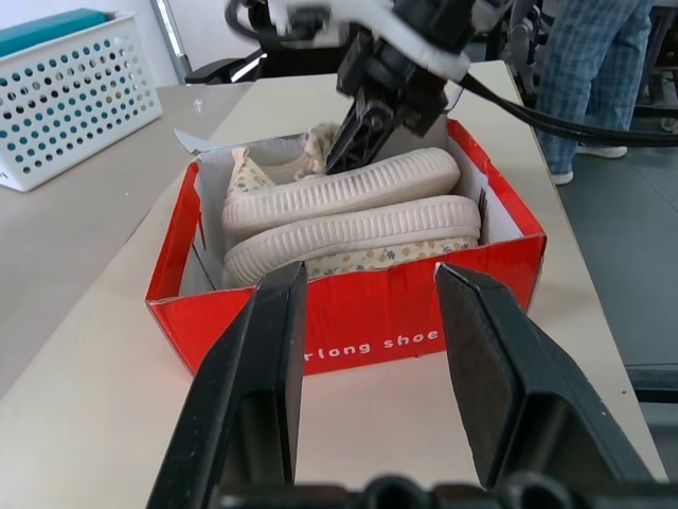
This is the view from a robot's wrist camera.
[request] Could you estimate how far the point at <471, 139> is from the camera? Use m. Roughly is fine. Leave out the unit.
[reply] 0.27
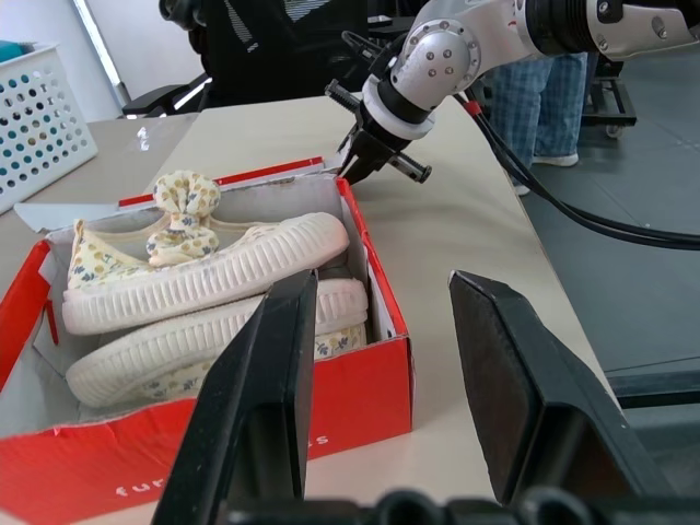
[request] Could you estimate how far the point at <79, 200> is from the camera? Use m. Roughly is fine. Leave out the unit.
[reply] 0.48
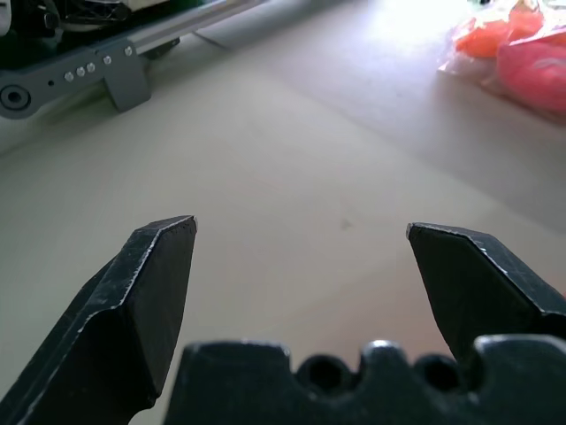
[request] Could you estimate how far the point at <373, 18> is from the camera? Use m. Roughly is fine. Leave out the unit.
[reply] 0.53
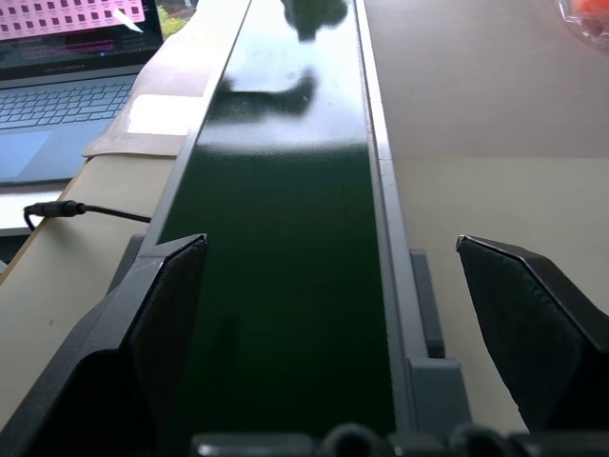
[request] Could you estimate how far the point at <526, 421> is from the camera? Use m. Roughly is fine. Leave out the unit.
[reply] 0.07
